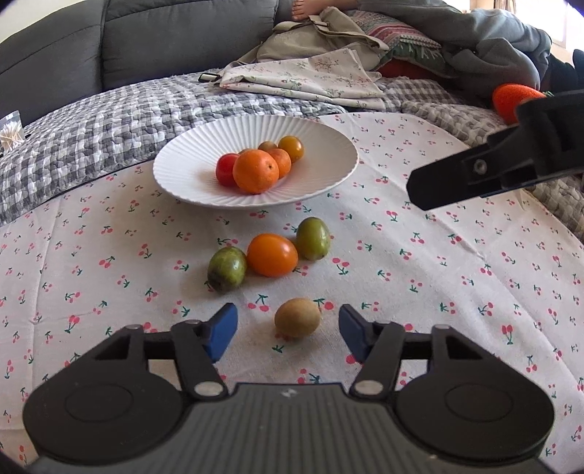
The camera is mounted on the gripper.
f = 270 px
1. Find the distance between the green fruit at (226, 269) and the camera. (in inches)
7.0
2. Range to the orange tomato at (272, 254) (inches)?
7.4
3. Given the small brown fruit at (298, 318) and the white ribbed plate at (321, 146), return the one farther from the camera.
white ribbed plate
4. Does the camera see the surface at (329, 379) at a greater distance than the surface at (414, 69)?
No
